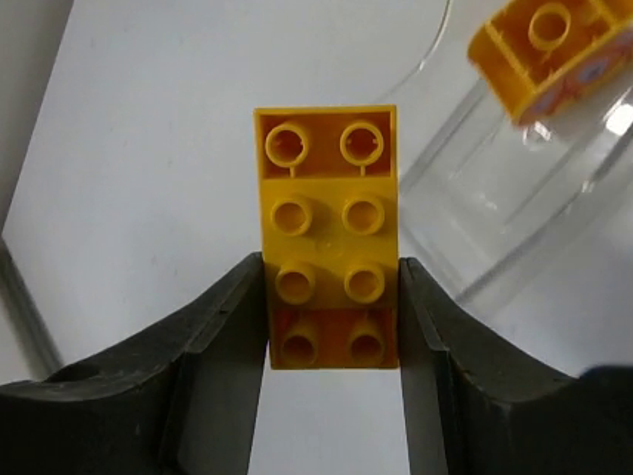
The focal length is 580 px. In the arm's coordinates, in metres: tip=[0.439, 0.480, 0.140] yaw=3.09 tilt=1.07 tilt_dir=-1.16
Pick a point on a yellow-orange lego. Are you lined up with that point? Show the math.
Yellow-orange lego: pixel (327, 236)
Spot straight below the gripper: (333, 268)
Offset right in the picture ≈ 0.011 m
Offset up in the picture ≈ 0.010 m
Picture right, in the arm's axes = (cos(yaw), sin(yaw)) = (cos(3.09), sin(3.09)) = (-0.999, 0.052)
Picture up, in the arm's axes = (-sin(yaw), cos(yaw)) = (-0.052, -0.999)
Move = offset right · picture right + offset up · picture up = 0.011 · (-0.999, 0.052) + 0.010 · (-0.052, -0.999) = (-0.012, -0.009) m
Target = tip + move = (0.439, 0.480) + (-0.012, -0.009) = (0.427, 0.471) m
Distance to move = √((-0.012)² + (-0.009)²) = 0.015 m
Lined up (within 0.02 m)? 0.015 < 0.02, so yes
